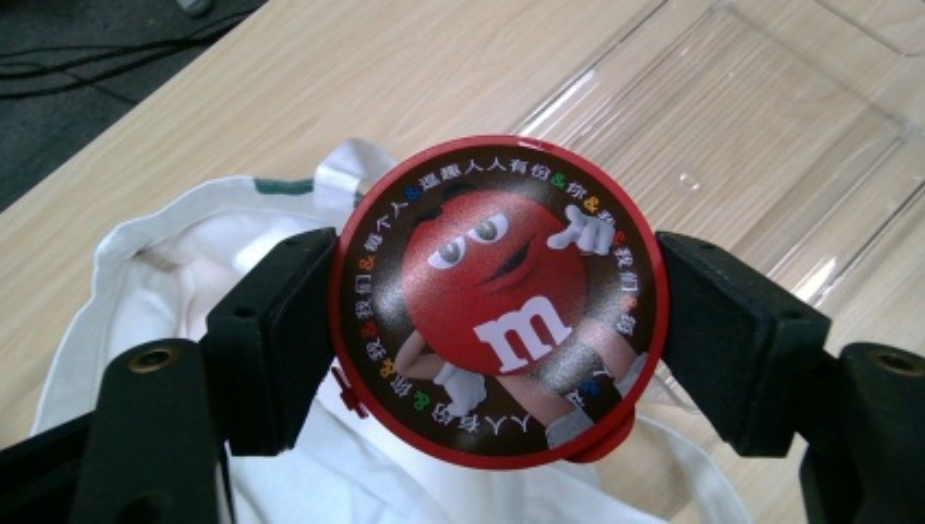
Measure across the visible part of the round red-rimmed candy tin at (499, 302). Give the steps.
True span: about 5.9 cm
Edges: (330, 302), (666, 302)
Span in pixels = 666 - 330 = 336 px
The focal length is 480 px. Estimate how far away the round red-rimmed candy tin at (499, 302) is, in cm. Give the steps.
Depth = focal length * true span / span in pixels = 480 * 5.9 / 336 = 8.4 cm
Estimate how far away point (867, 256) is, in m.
0.29
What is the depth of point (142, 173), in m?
0.35
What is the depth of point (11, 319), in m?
0.34
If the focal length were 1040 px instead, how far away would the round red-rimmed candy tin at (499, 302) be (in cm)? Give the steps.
Depth = focal length * true span / span in pixels = 1040 * 5.9 / 336 = 18.3 cm
